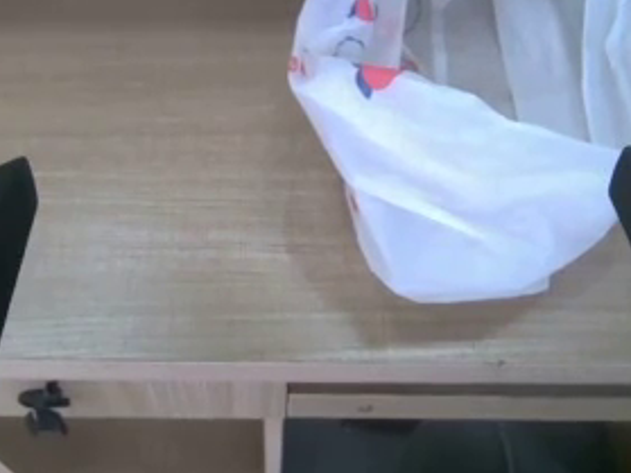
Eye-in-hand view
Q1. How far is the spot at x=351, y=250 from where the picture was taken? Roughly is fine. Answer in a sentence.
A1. The spot at x=351, y=250 sits 18 in from the camera.

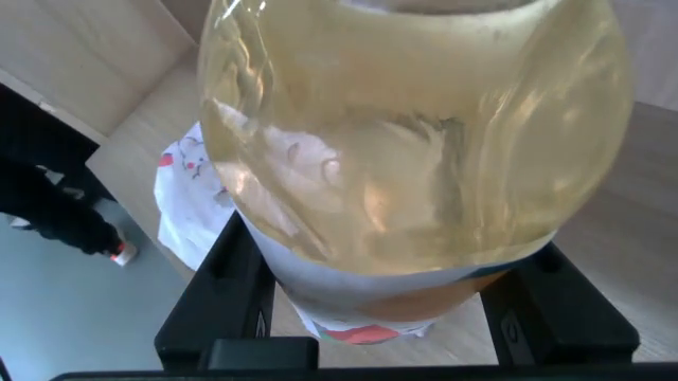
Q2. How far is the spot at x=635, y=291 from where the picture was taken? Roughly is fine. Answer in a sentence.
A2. The spot at x=635, y=291 sits 12 in from the camera.

